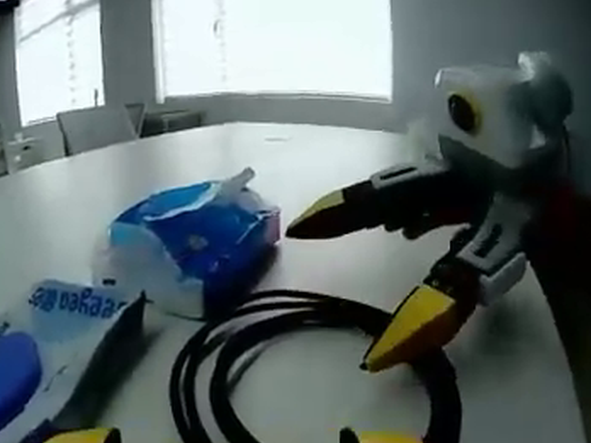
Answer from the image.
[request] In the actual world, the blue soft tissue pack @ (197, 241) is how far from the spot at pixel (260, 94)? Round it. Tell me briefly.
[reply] Around 7 feet.
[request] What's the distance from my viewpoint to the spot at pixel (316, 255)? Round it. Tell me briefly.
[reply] Around 1 foot.
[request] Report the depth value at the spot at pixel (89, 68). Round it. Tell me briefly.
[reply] 9 feet.
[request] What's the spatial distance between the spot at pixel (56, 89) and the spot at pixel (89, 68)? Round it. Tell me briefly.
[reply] Approximately 2 feet.
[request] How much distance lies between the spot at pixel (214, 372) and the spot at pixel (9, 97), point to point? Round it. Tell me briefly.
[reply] Around 17 feet, point to point.
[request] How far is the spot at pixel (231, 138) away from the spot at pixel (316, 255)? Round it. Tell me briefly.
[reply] They're about 3 feet apart.
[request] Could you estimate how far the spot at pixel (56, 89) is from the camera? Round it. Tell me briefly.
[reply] The depth is 10 feet.
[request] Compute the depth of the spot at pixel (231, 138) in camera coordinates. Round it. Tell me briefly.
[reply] It's roughly 4 feet from the lens.
